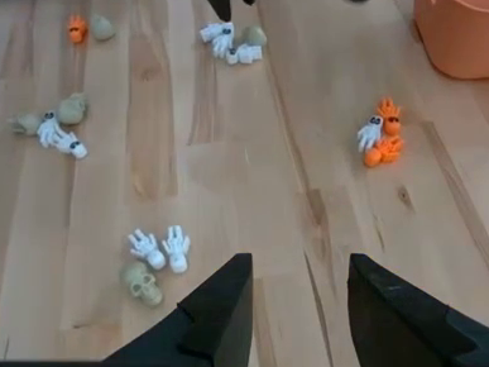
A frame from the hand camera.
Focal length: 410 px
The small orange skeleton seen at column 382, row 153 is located 235 millimetres from the end effector's fingertips.
